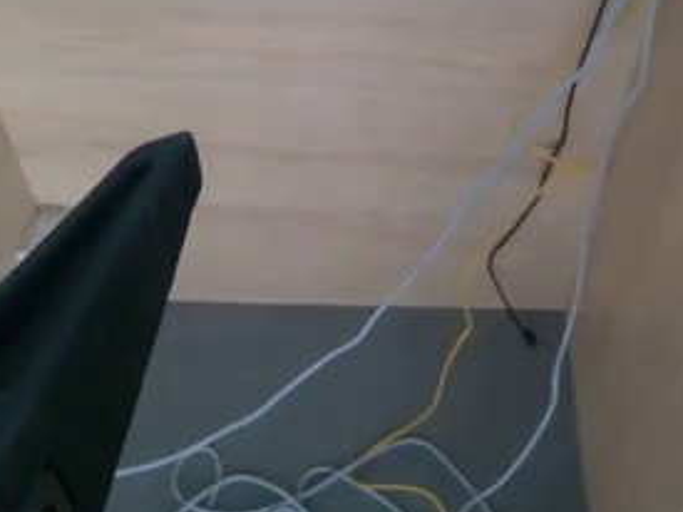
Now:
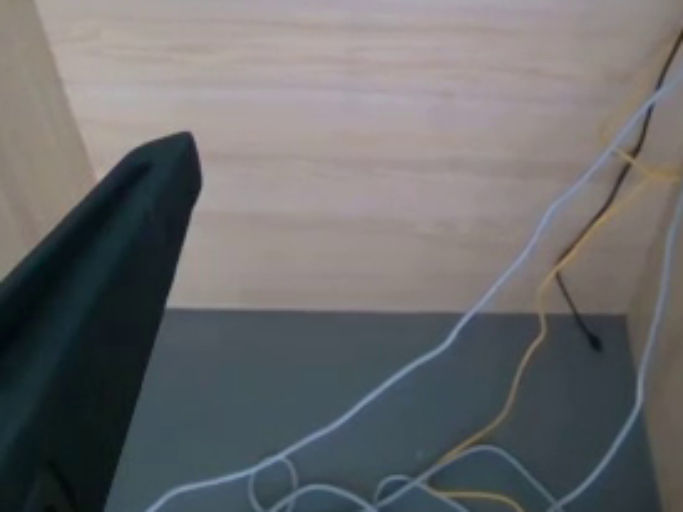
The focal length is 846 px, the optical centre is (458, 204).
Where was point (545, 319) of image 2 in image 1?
[470, 314]
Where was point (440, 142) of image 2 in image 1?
[362, 134]
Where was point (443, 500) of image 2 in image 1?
[367, 493]
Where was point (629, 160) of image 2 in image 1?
[545, 154]
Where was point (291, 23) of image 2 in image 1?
[203, 12]
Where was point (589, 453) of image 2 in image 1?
[515, 447]
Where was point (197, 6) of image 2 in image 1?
out of view
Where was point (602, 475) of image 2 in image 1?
[526, 470]
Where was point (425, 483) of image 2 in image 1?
[350, 475]
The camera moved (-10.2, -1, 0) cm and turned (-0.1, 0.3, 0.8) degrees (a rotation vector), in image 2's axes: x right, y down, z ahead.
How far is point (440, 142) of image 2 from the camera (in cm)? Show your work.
In image 1: (362, 134)
Lens distortion: small
Corrected for the turn = (362, 134) rotated by (0.1, -0.3, -0.8) degrees = (357, 134)
Shift in x = 357 - 440 = -83 px
Pixels from centre = 357 - 458 = -101 px
Depth = (focal length · move right - pixels from centre · move ahead) / shift = (846 · (-10.2) - (-101) · 0) / (-83) = (-8629.2 - 0) / (-83) = -8629.2 / (-83) = 104.0 cm
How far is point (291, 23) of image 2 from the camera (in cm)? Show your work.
In image 1: (203, 12)
Lens distortion: small
Corrected for the turn = (203, 12) rotated by (0.1, -0.3, -0.8) degrees = (195, 14)
Shift in x = 195 - 291 = -96 px
Pixels from centre = 195 - 458 = -263 px
Depth = (focal length · move right - pixels from centre · move ahead) / shift = (846 · (-10.2) - (-263) · 0) / (-96) = (-8629.2 - 0) / (-96) = -8629.2 / (-96) = 89.9 cm
